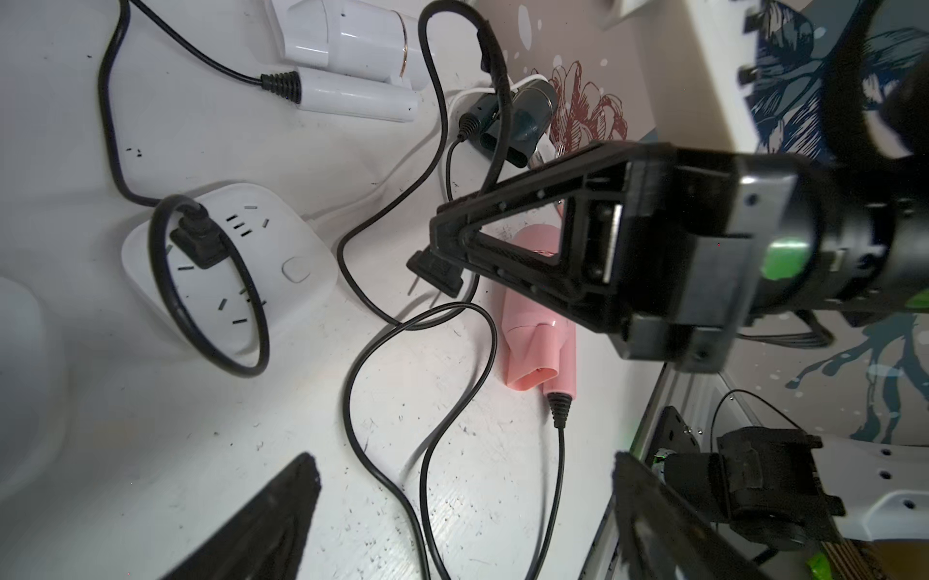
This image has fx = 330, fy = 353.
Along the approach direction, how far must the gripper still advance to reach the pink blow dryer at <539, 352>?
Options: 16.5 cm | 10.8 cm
16.5 cm
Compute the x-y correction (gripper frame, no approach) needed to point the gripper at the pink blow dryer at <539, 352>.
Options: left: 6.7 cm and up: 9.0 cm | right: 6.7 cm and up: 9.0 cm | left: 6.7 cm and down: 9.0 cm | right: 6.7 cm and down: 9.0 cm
right: 6.7 cm and down: 9.0 cm
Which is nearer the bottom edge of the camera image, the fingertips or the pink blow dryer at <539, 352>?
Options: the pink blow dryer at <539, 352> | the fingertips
the fingertips
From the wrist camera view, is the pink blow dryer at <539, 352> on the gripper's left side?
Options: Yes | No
No
